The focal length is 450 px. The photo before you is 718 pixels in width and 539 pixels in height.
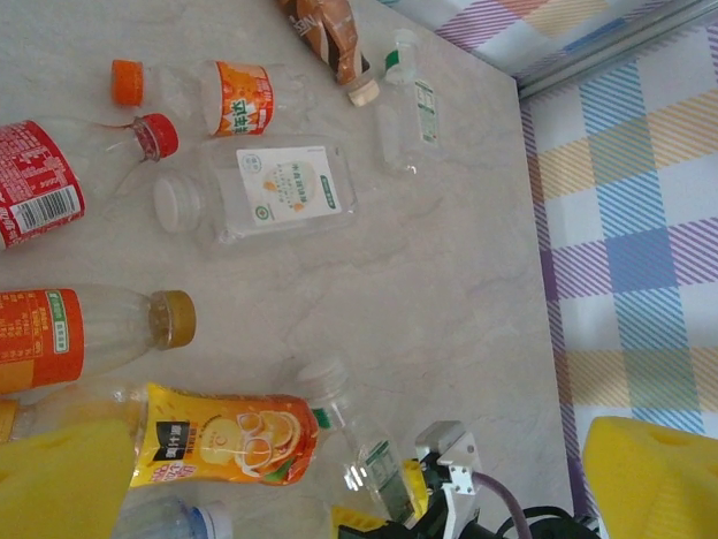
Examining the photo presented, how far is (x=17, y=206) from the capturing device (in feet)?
0.775

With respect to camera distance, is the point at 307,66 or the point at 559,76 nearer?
the point at 307,66

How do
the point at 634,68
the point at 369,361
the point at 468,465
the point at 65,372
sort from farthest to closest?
the point at 634,68, the point at 369,361, the point at 468,465, the point at 65,372

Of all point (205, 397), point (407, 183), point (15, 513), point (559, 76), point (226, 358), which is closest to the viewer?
point (15, 513)

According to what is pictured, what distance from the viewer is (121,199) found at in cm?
32.6

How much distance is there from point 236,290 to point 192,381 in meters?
0.080

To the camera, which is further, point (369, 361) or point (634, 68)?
point (634, 68)

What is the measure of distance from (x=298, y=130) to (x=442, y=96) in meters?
0.267

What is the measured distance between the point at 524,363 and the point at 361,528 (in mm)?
390

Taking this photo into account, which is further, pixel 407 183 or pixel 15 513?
pixel 407 183

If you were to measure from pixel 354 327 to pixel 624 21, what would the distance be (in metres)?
0.626

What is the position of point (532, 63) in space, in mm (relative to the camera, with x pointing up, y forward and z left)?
(345, 757, -291)

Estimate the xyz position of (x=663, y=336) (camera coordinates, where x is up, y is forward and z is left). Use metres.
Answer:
(-0.099, 0.662, -0.447)

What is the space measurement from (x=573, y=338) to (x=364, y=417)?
0.479m

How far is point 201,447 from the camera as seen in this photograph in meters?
0.278

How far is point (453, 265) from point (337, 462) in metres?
0.282

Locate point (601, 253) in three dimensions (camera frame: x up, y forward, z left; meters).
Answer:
(0.025, 0.730, -0.391)

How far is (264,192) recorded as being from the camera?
0.347m

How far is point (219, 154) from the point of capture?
1.079ft

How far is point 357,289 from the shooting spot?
1.515ft

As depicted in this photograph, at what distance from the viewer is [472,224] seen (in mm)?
617

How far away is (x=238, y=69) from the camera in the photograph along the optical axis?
348 millimetres

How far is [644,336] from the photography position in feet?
2.230
